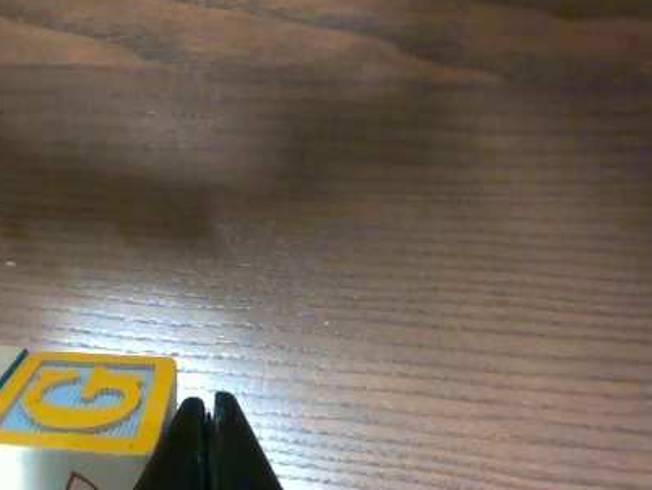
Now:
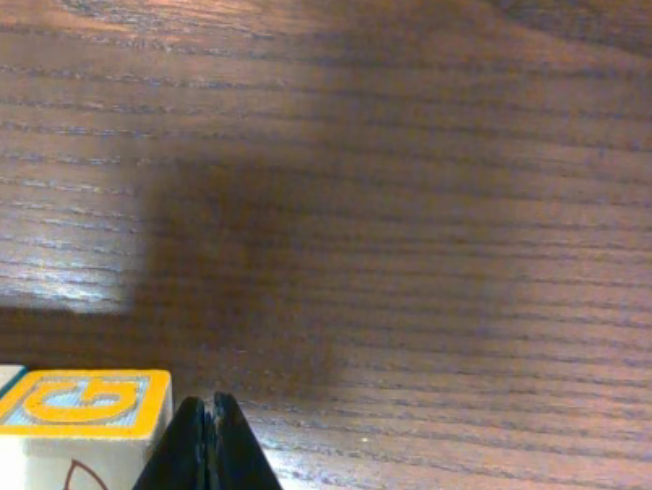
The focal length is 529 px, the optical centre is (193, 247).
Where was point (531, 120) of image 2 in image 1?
[425, 115]
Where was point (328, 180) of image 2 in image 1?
[298, 156]
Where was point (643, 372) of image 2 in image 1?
[507, 275]
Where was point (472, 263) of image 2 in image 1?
[392, 206]
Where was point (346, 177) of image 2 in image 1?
[309, 153]
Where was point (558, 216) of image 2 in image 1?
[446, 175]
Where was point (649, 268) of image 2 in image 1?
[507, 207]
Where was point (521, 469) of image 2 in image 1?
[430, 342]
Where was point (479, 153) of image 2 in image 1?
[393, 136]
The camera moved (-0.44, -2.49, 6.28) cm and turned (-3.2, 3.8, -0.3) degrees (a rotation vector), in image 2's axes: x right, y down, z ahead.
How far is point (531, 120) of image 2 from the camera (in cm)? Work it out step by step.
Same point in image 1: (425, 115)
Lens distortion: small
With the camera's turn undone = (425, 115) rotated by (3.2, -3.8, 0.3) degrees = (388, 88)
Shift in x = 388 - 531 = -143 px
Pixels from centre = 388 - 193 = 195 px
Depth = (focal length · move right - pixels from centre · move ahead) / shift = (529 · (-0.44) - 195 · 6.28) / (-143) = (-232.76 - 1224.6) / (-143) = -1457.36 / (-143) = 10.2 cm
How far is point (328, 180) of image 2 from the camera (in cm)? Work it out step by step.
Same point in image 1: (298, 156)
Lens distortion: small
With the camera's turn undone = (298, 156) rotated by (3.2, -3.8, 0.3) degrees = (263, 127)
Shift in x = 263 - 328 = -65 px
Pixels from centre = 263 - 193 = 70 px
Depth = (focal length · move right - pixels from centre · move ahead) / shift = (529 · (-0.44) - 70 · 6.28) / (-65) = (-232.76 - 439.6) / (-65) = -672.36 / (-65) = 10.3 cm
